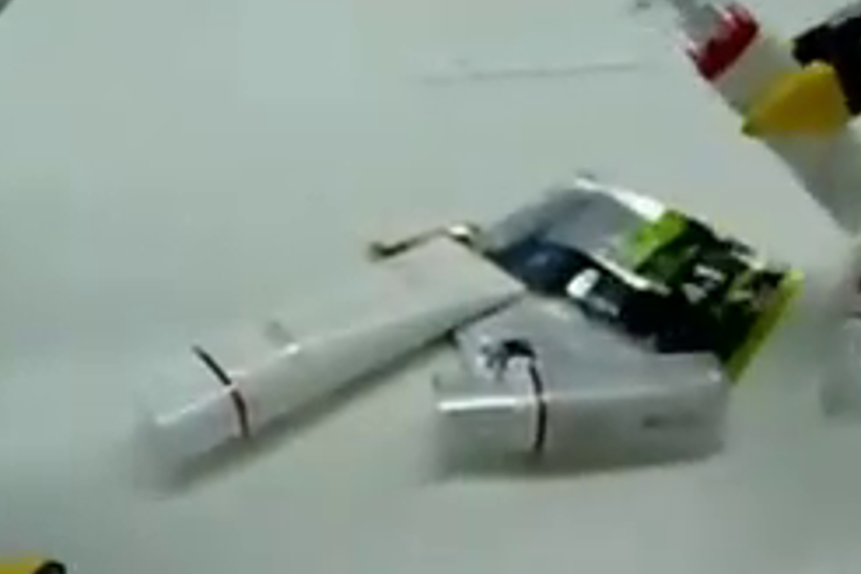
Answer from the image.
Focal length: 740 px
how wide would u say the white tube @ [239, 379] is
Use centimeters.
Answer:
4.1 centimeters.
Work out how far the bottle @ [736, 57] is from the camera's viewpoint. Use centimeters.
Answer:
32.2 centimeters.
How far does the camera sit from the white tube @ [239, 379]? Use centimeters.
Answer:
27.8 centimeters.
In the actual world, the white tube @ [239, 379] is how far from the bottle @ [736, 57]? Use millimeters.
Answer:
256 millimeters.
